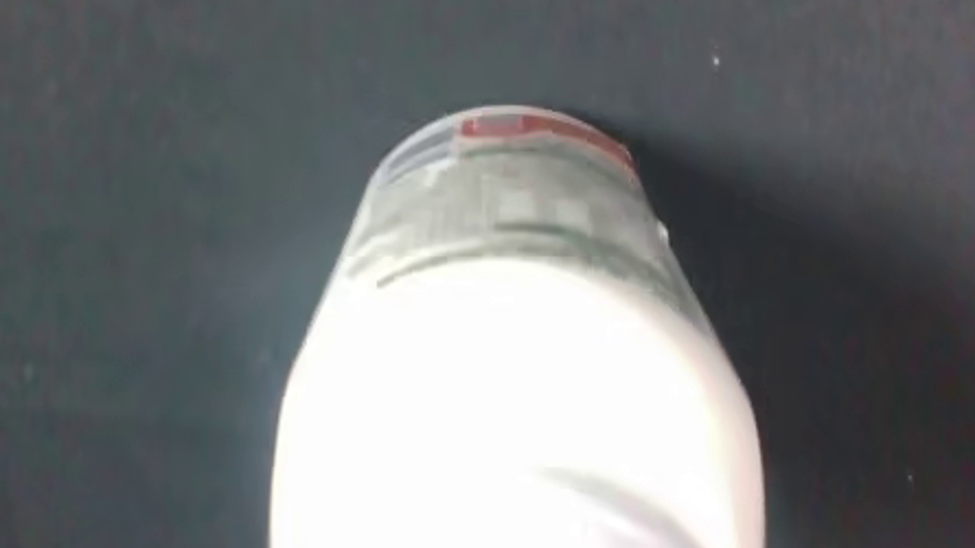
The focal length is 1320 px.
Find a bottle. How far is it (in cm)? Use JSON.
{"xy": [520, 511], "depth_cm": 11.1}
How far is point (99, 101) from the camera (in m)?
0.246
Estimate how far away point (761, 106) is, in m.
0.237
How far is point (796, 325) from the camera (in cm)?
24.7
